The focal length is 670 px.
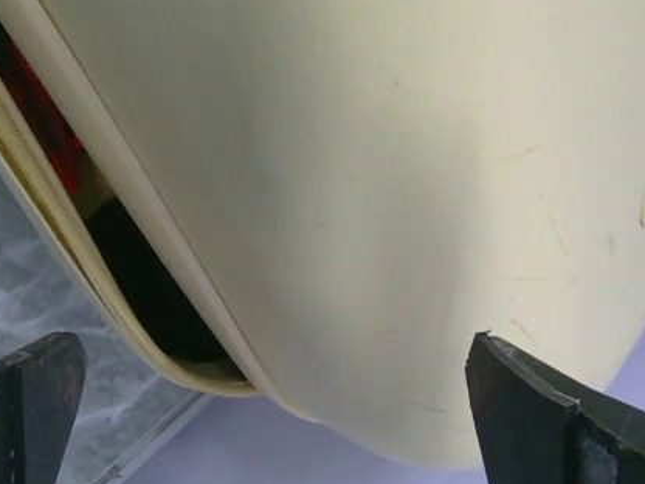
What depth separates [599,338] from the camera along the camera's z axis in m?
0.222

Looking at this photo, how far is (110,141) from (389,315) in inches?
3.33

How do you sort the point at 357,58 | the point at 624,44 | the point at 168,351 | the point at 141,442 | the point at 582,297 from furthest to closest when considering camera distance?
the point at 141,442
the point at 168,351
the point at 582,297
the point at 624,44
the point at 357,58

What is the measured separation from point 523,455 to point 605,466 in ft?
0.099

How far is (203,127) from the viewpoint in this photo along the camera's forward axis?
0.145m

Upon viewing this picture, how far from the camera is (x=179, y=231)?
0.633 ft

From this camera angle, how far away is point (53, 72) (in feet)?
0.541

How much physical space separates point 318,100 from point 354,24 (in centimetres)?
1.6

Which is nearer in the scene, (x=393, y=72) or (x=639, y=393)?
(x=393, y=72)

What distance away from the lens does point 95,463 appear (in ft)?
1.272

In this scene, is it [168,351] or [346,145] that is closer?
[346,145]

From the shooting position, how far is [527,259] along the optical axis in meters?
0.166

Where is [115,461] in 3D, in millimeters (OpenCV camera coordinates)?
(-127, 134, 402)

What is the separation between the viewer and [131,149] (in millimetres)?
174

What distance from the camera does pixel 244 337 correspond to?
0.723 ft

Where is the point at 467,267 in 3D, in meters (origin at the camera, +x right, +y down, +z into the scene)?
(0.034, 0.006, 0.158)

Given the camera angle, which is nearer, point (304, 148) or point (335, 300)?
point (304, 148)

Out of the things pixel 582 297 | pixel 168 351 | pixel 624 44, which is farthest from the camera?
pixel 168 351

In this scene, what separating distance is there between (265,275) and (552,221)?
0.073 metres

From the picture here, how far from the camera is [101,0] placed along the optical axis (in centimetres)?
13.4

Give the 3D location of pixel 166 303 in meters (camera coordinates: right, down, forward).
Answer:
(-0.054, 0.021, 0.231)

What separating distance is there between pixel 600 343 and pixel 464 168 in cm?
11.7

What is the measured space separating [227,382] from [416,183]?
14.0 centimetres
